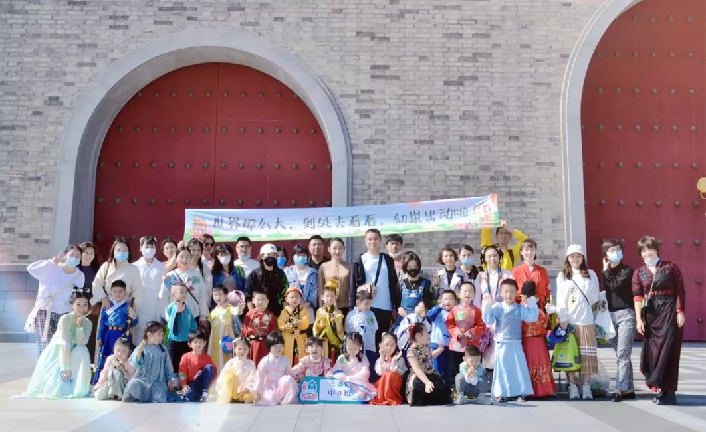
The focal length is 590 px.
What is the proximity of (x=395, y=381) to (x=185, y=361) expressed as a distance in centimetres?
178

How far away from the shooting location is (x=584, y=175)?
28.6ft

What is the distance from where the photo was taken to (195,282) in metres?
5.54

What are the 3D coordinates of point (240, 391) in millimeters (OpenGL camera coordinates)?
(-905, -1412, -4766)

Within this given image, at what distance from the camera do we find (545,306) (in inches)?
209

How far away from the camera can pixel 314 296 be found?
18.5 ft

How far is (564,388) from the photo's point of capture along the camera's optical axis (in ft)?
17.9

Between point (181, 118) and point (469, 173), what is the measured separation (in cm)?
429

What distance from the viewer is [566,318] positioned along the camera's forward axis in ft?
17.1

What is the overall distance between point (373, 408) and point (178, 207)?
513 centimetres

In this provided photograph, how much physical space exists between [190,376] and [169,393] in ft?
0.71

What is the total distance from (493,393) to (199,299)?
2757 mm

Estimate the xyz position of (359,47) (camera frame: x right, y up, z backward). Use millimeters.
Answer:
(89, 2387, -8406)

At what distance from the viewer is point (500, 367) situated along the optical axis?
4.92m

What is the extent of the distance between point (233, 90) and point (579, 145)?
199 inches

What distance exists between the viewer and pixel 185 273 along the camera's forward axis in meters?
5.56

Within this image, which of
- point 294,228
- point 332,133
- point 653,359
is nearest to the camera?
point 653,359

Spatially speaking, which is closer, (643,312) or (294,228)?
(643,312)

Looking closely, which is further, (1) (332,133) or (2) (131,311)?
(1) (332,133)

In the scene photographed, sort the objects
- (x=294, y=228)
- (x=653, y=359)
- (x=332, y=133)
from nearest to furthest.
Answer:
(x=653, y=359) < (x=294, y=228) < (x=332, y=133)

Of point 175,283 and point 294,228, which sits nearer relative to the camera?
point 175,283

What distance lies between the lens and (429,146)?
8.24 m

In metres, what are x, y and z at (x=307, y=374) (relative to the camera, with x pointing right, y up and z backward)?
(-0.38, -1.31, -4.91)
